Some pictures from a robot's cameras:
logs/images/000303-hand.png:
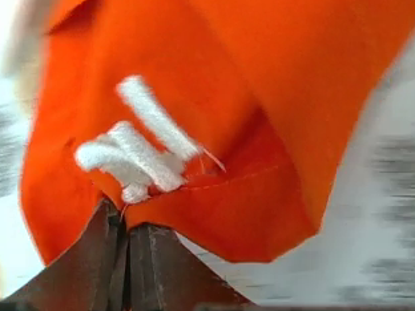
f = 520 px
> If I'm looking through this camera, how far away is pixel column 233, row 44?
around 12.6cm
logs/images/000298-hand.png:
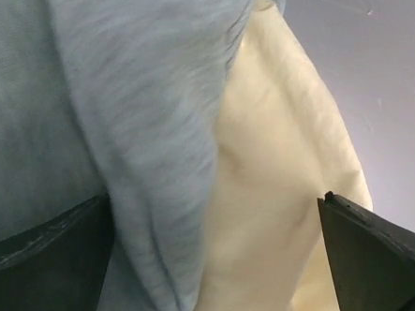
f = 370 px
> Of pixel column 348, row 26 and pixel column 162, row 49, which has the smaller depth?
pixel column 162, row 49
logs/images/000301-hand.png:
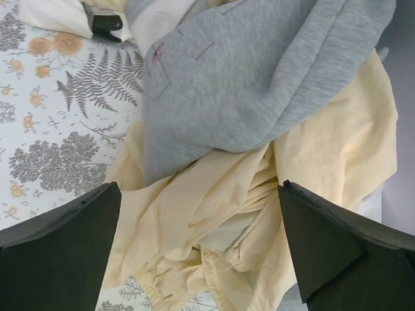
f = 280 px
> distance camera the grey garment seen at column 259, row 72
around 25.5cm
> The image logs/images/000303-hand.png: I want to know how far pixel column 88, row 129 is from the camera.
around 13.6cm
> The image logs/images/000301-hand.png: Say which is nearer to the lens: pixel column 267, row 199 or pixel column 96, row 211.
pixel column 96, row 211
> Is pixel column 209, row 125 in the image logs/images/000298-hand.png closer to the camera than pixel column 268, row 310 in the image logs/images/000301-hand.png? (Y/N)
Y
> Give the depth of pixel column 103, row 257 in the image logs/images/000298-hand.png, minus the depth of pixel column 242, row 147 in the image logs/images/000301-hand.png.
-10.3cm
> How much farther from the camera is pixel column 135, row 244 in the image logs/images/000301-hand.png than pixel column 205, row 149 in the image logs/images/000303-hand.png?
14.1cm
